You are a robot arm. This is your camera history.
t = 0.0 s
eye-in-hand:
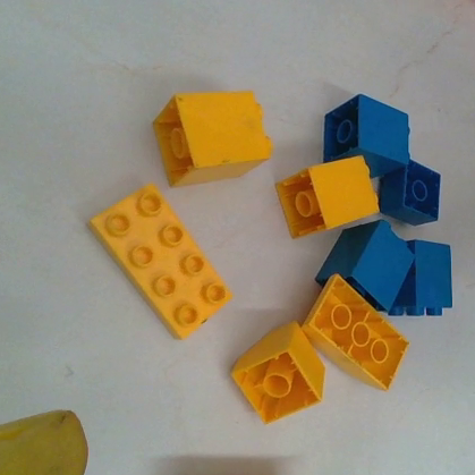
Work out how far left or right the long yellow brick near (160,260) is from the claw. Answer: Best guess: 6.2 centimetres to the left.
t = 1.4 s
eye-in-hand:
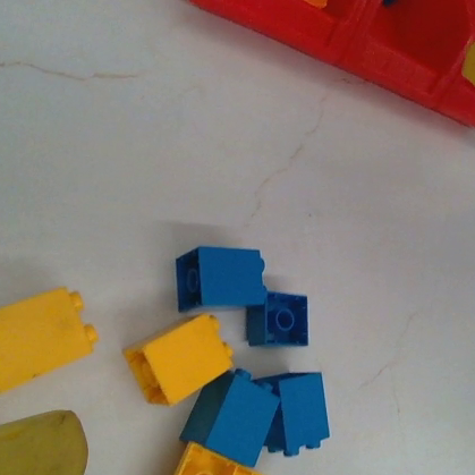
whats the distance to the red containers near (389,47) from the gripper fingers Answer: Close to 34.3 centimetres.
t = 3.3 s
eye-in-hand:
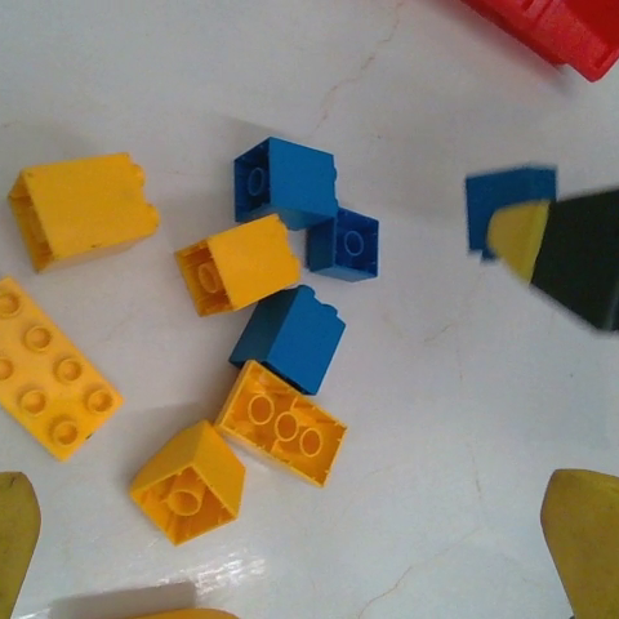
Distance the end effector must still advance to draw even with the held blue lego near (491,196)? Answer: About 16.5 centimetres along the axis.
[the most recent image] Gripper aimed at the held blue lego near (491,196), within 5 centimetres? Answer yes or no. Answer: no
